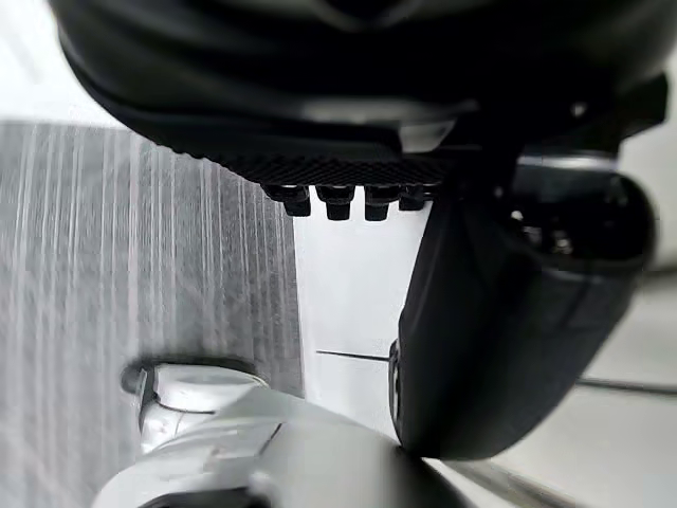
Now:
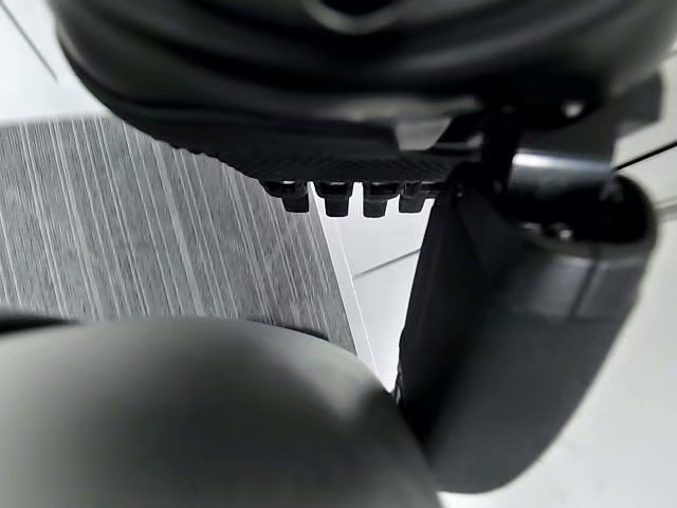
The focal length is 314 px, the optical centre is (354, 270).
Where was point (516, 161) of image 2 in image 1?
moved
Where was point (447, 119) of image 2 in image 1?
on the gripper
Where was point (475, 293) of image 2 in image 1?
on the gripper
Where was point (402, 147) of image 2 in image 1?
on the gripper
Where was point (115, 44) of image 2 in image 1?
on the gripper
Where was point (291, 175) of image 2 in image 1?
on the gripper
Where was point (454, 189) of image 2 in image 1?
on the gripper
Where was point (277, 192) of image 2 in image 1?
on the gripper
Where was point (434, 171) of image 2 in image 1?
on the gripper
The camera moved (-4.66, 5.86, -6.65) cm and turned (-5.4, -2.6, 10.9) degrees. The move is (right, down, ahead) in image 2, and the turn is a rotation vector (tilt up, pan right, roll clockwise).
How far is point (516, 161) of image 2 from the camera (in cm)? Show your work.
In image 1: it moved, so can't triangulate
Depth by eye ≈ 4.9 cm
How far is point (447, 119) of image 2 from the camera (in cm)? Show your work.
In image 1: it moves with the camera, so can't triangulate
Depth by eye ≈ 5.3 cm
